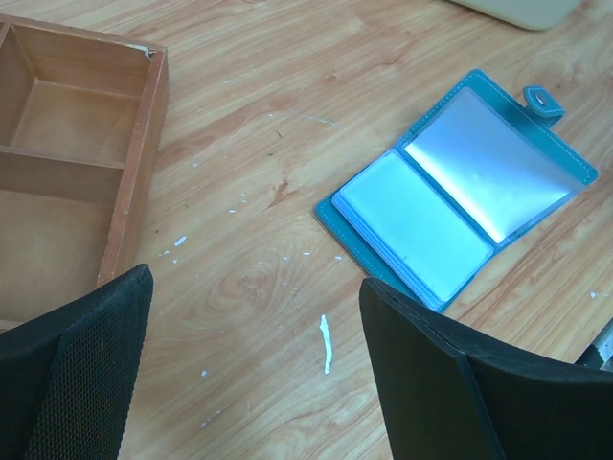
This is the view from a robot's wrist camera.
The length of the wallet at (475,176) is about 0.154 m.
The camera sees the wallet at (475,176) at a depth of 0.270 m.
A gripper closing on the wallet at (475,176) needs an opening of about 0.102 m.
